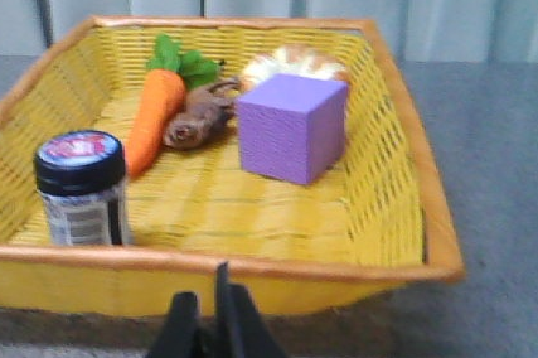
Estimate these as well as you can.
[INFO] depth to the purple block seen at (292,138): 43.1 cm
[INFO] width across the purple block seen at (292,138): 8.1 cm
